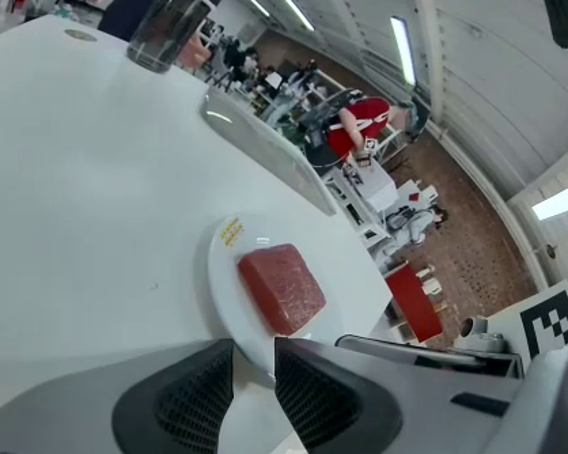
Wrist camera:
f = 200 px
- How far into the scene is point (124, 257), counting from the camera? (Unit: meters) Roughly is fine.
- 0.09 meters
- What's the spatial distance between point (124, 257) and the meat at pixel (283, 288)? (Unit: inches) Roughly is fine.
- 4 inches
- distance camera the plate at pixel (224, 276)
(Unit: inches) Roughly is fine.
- 5 inches
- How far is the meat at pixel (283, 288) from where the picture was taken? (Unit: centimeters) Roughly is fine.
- 14 centimeters
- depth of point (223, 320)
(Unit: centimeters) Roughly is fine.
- 11 centimeters
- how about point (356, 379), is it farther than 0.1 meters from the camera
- No
